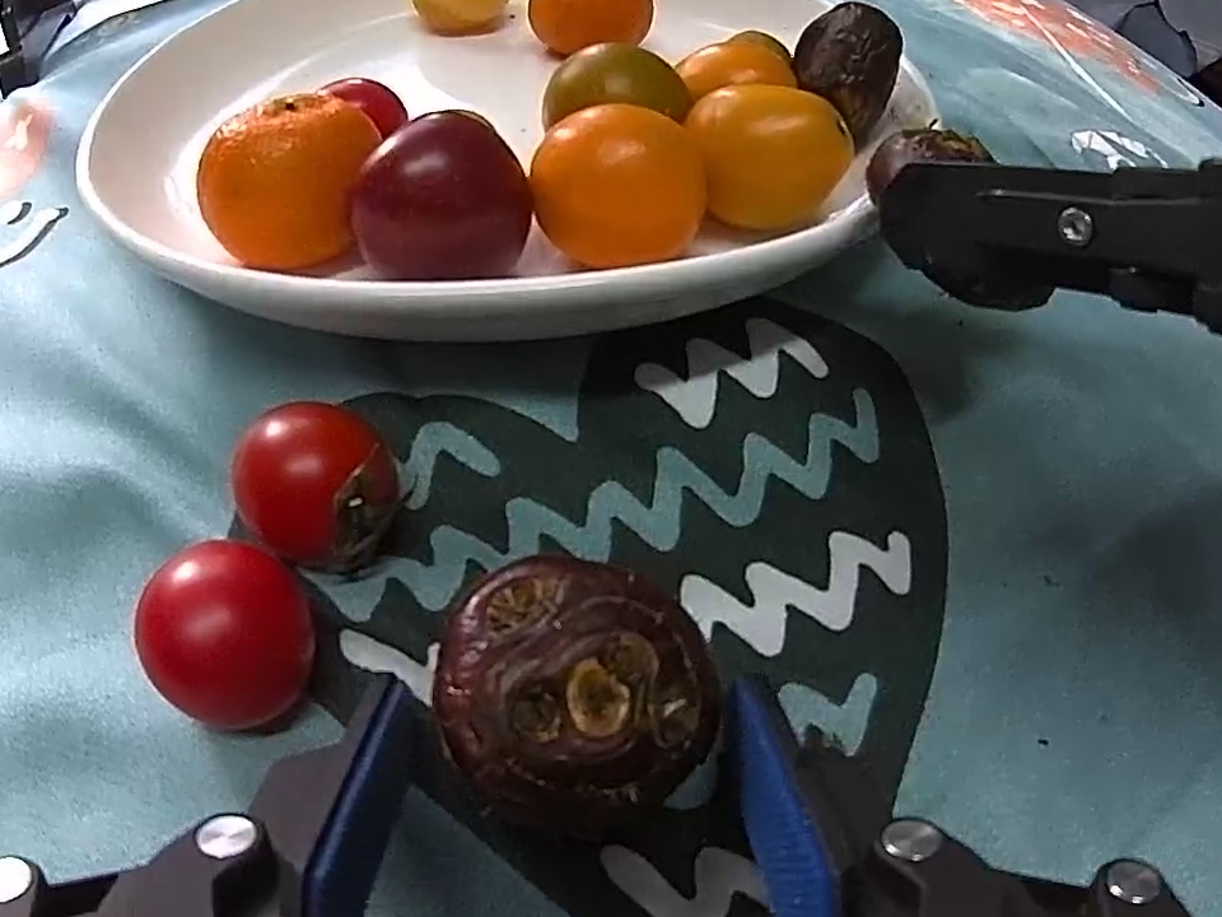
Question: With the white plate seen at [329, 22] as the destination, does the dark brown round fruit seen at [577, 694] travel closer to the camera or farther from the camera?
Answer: Farther

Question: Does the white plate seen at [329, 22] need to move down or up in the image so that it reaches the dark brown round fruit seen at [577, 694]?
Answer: Down

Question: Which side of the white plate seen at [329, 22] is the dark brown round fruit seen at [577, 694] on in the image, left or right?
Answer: Right

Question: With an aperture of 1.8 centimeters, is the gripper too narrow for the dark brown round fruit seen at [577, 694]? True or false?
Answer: True

